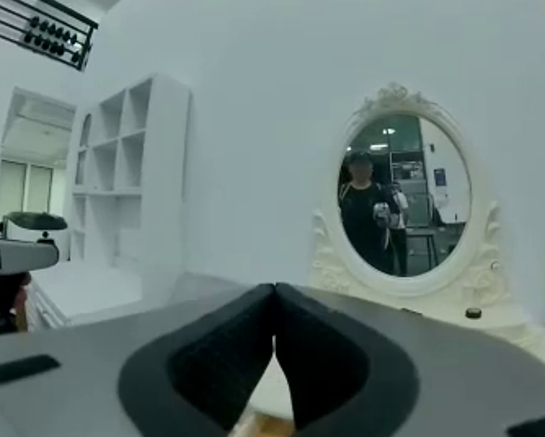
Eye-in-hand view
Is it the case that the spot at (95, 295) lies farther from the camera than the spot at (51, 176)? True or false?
false
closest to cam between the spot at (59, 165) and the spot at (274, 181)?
spot at (274, 181)
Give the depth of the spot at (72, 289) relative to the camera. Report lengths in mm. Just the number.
1067
